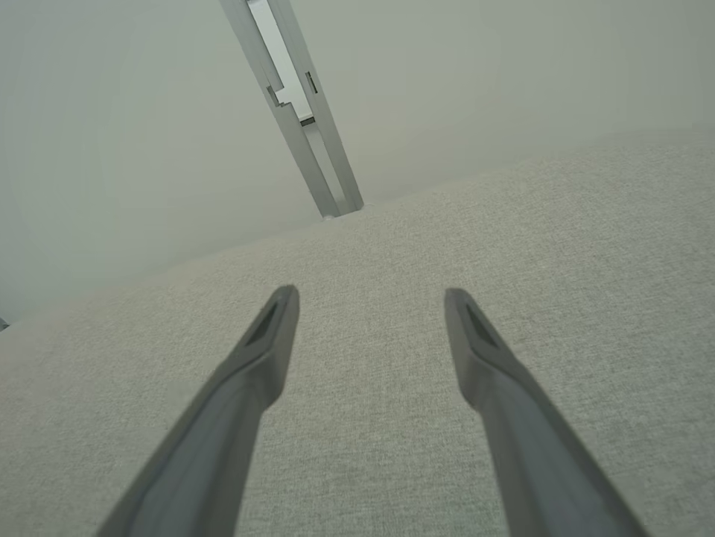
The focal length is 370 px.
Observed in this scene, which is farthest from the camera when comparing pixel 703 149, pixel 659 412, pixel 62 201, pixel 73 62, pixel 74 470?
pixel 62 201

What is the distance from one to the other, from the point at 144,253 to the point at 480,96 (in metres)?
0.778

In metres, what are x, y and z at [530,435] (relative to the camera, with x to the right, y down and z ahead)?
(0.031, 0.030, 0.064)

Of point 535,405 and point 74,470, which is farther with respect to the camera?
point 74,470

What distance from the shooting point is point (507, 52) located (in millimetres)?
587

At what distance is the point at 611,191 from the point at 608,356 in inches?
6.96

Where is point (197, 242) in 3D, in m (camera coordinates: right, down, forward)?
(-0.357, -0.059, 0.820)

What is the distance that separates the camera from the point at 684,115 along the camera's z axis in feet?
2.066

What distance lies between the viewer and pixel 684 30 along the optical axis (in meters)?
0.557

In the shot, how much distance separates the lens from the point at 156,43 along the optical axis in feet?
1.961

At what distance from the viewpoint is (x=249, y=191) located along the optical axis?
2.449ft

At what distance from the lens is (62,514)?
22.7 centimetres

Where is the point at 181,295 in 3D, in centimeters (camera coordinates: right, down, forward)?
(-19.5, 3.0, 40.6)

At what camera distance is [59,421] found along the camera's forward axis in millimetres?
300

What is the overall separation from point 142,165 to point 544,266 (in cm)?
75.1

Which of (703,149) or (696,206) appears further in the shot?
(703,149)

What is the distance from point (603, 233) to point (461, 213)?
119 mm

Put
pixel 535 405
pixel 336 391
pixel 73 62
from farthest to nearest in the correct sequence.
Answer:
pixel 73 62 → pixel 336 391 → pixel 535 405

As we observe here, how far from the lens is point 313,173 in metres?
0.725

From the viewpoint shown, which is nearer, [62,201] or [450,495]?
[450,495]

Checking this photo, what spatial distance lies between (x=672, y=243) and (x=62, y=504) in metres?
0.435

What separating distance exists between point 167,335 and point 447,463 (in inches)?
10.95

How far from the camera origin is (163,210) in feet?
2.542
